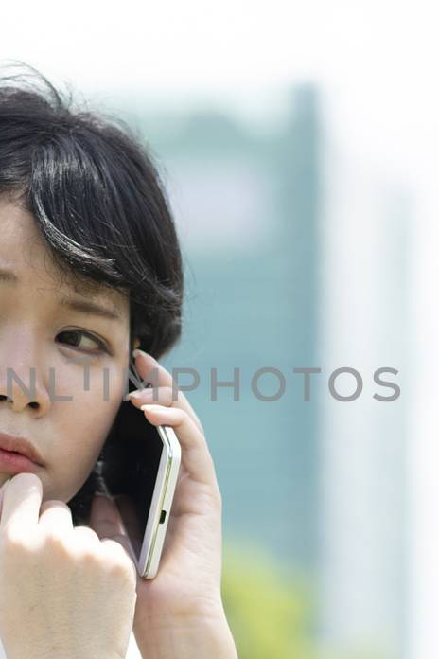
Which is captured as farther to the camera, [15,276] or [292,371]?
[292,371]

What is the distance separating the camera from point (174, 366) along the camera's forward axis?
9.23 feet

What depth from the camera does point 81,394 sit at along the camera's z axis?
229 centimetres

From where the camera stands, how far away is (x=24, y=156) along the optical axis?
7.54 feet

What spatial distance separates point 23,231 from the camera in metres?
2.23

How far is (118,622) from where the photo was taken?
6.72 feet

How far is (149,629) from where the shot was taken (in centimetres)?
235

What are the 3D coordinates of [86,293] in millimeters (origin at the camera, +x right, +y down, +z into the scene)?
(-168, -46, 2274)

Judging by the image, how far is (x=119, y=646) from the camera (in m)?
2.04

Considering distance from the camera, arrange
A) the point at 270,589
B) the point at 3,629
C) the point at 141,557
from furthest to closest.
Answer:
the point at 270,589, the point at 141,557, the point at 3,629

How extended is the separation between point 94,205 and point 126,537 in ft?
1.54

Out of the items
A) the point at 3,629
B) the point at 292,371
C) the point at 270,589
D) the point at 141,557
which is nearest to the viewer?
the point at 3,629

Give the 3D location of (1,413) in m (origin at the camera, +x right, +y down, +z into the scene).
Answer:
(-0.27, 0.10, 2.20)

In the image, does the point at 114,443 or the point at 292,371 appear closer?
the point at 114,443

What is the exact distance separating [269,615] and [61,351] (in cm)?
1768

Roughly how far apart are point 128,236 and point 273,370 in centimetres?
61

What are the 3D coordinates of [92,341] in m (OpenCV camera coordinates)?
(-0.16, 0.02, 2.33)

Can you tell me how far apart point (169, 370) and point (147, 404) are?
175mm

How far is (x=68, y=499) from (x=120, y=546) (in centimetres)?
24

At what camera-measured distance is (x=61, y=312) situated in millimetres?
2255

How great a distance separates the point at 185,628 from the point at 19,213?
58 cm

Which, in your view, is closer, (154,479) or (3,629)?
(3,629)

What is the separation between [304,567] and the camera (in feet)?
256
